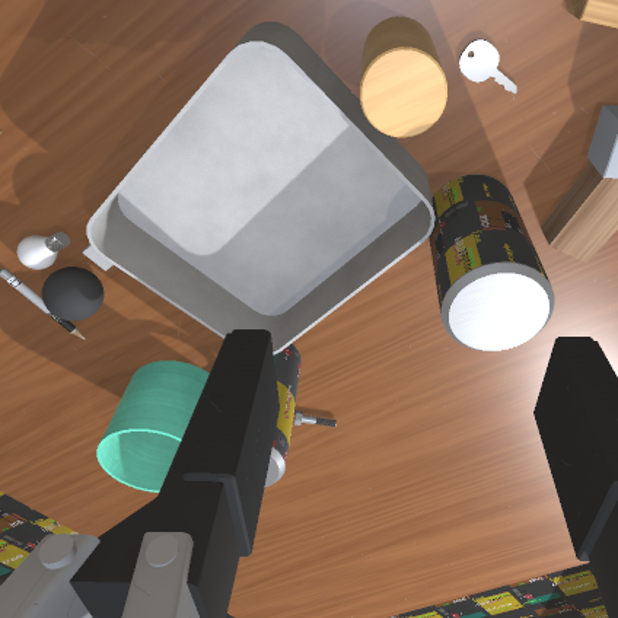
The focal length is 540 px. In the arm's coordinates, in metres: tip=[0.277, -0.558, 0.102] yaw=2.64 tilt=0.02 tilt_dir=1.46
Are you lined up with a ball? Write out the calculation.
Ball: pixel (73, 293)
Spot straight below the gripper: (391, 107)
Gap right in the picture ~ -0.232 m
Gap up in the picture ~ -0.158 m
Picture right, in the arm's axes = (cos(yaw), sin(yaw)) = (cos(2.64), sin(2.64)) = (-0.877, 0.481)
Picture up, in the arm's axes = (-sin(yaw), cos(yaw)) = (-0.481, -0.877)
Move = gap right * picture right + gap up * picture up = -0.232 * (-0.877, 0.481) + (-0.158) * (-0.481, -0.877) = (0.279, 0.027) m
New position = tip + move = (0.277, -0.558) + (0.279, 0.027) = (0.556, -0.531) m
Distance to move = sqrt(0.279**2 + 0.027**2) = 0.280 m
Lined up (within 0.02 m)? 0.280 >= 0.02, so no
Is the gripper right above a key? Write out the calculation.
Key: pixel (483, 64)
Spot straight below the gripper: (391, 107)
Gap right in the picture ~ 0.060 m
Gap up in the picture ~ 0.003 m
Picture right, in the arm's axes = (cos(yaw), sin(yaw)) = (cos(2.64), sin(2.64)) = (-0.877, 0.481)
Picture up, in the arm's axes = (-sin(yaw), cos(yaw)) = (-0.481, -0.877)
Move = gap right * picture right + gap up * picture up = 0.060 * (-0.877, 0.481) + 0.003 * (-0.481, -0.877) = (-0.054, 0.026) m
New position = tip + move = (0.277, -0.558) + (-0.054, 0.026) = (0.223, -0.532) m
Distance to move = sqrt((-0.054)**2 + 0.026**2) = 0.060 m
Lined up (within 0.02 m)? 0.060 >= 0.02, so no
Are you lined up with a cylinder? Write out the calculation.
Cylinder: pixel (401, 77)
Spot straight below the gripper: (391, 107)
Gap right in the picture ~ 0.005 m
Gap up in the picture ~ 0.014 m
Picture right, in the arm's axes = (cos(yaw), sin(yaw)) = (cos(2.64), sin(2.64)) = (-0.877, 0.481)
Picture up, in the arm's axes = (-sin(yaw), cos(yaw)) = (-0.481, -0.877)
Move = gap right * picture right + gap up * picture up = 0.005 * (-0.877, 0.481) + 0.014 * (-0.481, -0.877) = (-0.011, -0.010) m
New position = tip + move = (0.277, -0.558) + (-0.011, -0.010) = (0.266, -0.568) m
Distance to move = sqrt((-0.011)**2 + (-0.010)**2) = 0.015 m
Lined up (within 0.02 m)? 0.015 < 0.02, so yes
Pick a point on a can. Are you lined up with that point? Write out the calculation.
Can: pixel (487, 267)
Spot straight below the gripper: (391, 107)
Gap right in the picture ~ 0.056 m
Gap up in the picture ~ -0.072 m
Picture right, in the arm's axes = (cos(yaw), sin(yaw)) = (cos(2.64), sin(2.64)) = (-0.877, 0.481)
Picture up, in the arm's axes = (-sin(yaw), cos(yaw)) = (-0.481, -0.877)
Move = gap right * picture right + gap up * picture up = 0.056 * (-0.877, 0.481) + (-0.072) * (-0.481, -0.877) = (-0.014, 0.090) m
New position = tip + move = (0.277, -0.558) + (-0.014, 0.090) = (0.263, -0.468) m
Distance to move = sqrt((-0.014)**2 + 0.090**2) = 0.091 m
Lined up (within 0.02 m)? 0.091 >= 0.02, so no
